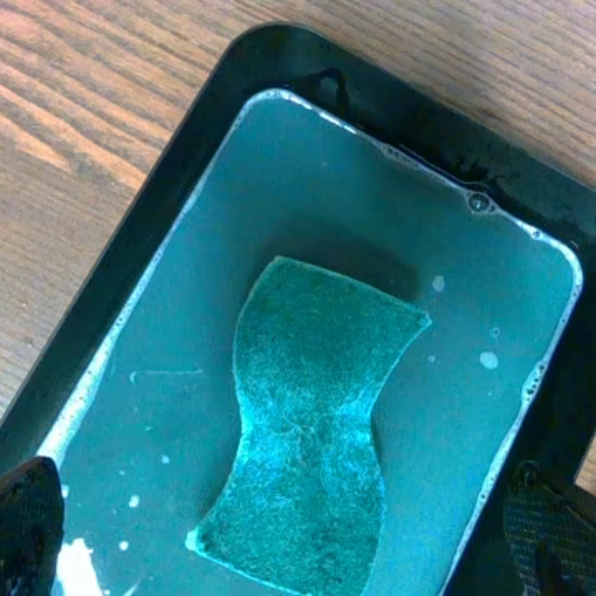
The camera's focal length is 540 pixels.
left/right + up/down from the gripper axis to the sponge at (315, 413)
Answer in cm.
1.1 centimeters to the right / 5.1 centimeters down
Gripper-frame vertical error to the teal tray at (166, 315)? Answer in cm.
3.2 centimeters down
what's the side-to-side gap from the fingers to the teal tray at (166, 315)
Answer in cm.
4.9 centimeters to the left
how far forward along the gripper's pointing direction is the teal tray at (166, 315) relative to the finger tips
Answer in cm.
12.6 centimeters
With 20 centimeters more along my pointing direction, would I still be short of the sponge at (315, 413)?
no
